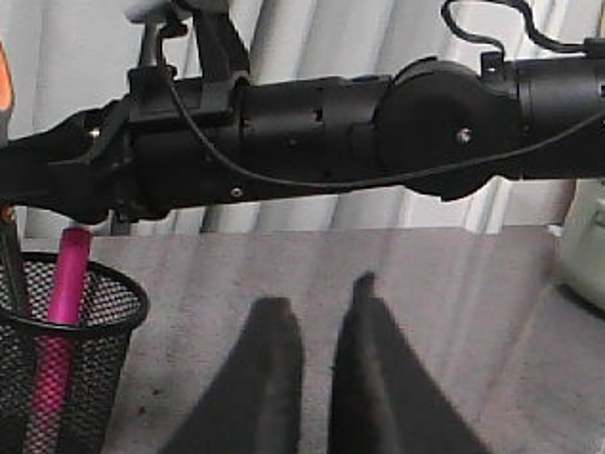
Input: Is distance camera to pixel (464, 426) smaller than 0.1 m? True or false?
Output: True.
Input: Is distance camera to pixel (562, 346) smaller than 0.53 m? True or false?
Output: False.
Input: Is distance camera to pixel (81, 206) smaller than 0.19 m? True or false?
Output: False.
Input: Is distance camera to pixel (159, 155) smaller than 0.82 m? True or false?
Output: True.
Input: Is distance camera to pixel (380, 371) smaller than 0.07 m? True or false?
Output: False.
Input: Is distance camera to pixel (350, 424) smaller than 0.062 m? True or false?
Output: False.
